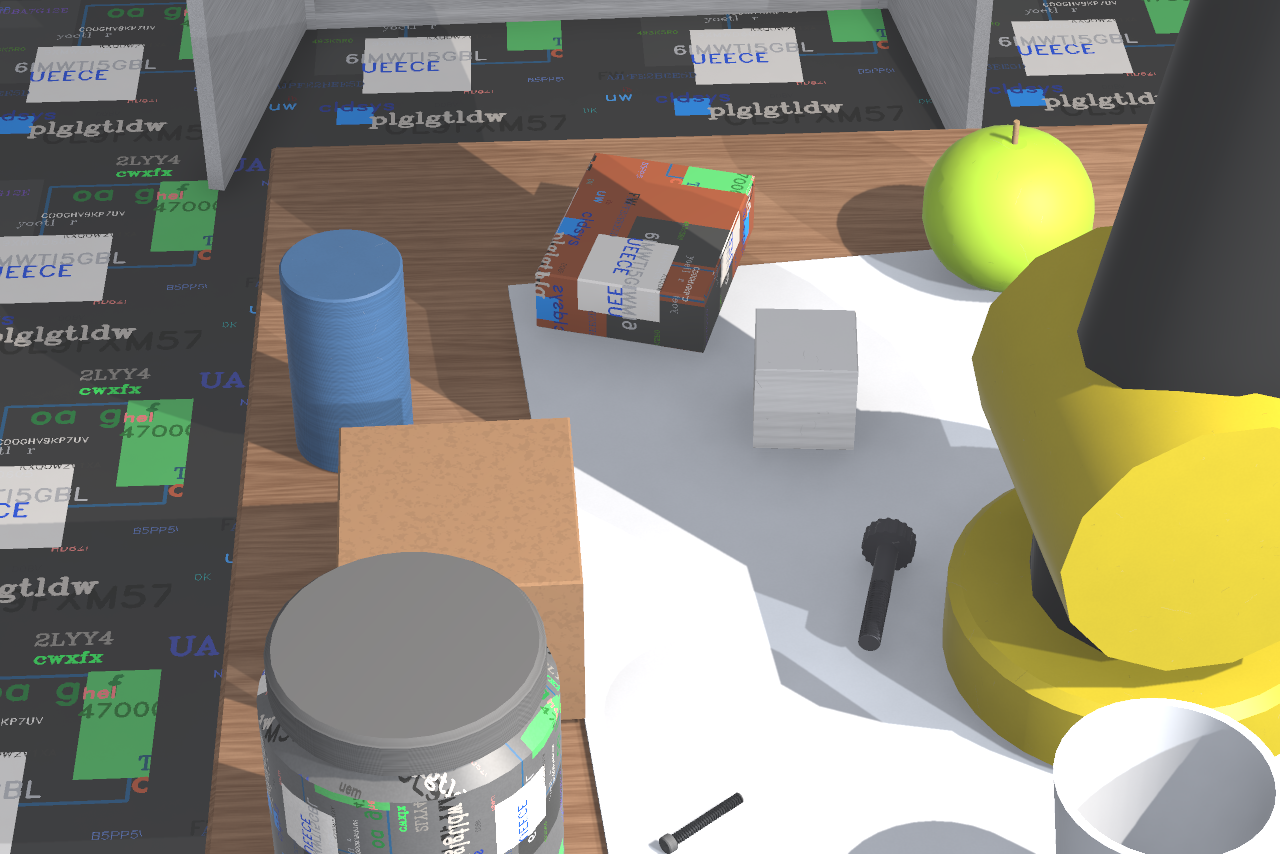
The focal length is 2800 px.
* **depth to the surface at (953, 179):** 111.6 centimetres
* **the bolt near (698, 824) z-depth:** 91.5 centimetres
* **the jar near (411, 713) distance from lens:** 78.2 centimetres
